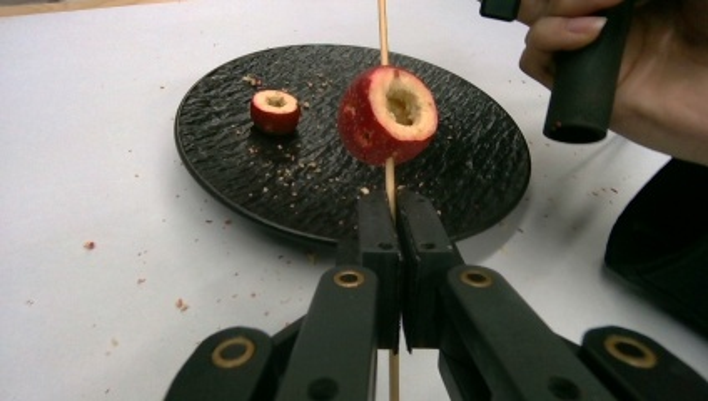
1. Compared to 0.4in, is the red cored fruit @ (386, 121) wider?
a. Yes b. No
a
